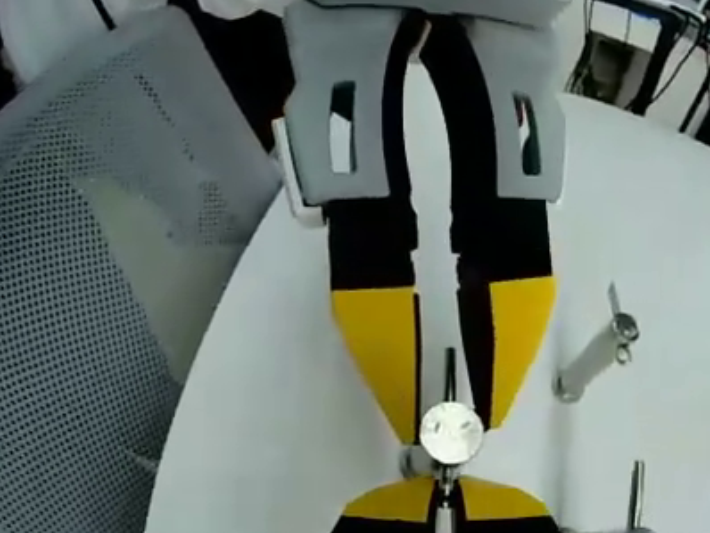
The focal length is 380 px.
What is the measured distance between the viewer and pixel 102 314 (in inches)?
6.83

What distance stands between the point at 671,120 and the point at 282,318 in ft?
6.917

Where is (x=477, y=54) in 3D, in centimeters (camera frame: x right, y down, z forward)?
(3.2, -6.4, 9.5)

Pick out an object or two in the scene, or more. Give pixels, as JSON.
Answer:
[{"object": "cotter pin", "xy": [443, 503]}]

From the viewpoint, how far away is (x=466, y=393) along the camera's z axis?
0.556 ft

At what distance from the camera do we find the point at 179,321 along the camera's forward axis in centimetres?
21.6

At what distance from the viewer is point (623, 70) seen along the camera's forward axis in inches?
65.94

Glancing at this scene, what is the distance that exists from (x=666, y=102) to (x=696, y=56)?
335 mm

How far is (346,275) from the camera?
91 mm

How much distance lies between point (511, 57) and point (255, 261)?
18.4cm

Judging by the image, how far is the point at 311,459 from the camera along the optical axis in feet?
0.509

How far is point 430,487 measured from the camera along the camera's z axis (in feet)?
0.309

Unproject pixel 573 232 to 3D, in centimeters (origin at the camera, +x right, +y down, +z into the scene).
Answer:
(15.1, -2.8, 23.4)

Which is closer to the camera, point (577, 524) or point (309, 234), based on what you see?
point (577, 524)

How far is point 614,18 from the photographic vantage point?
122.3 centimetres

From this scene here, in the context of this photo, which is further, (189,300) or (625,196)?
(625,196)

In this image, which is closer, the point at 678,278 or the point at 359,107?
the point at 359,107

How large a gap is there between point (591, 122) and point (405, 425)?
41.0 cm
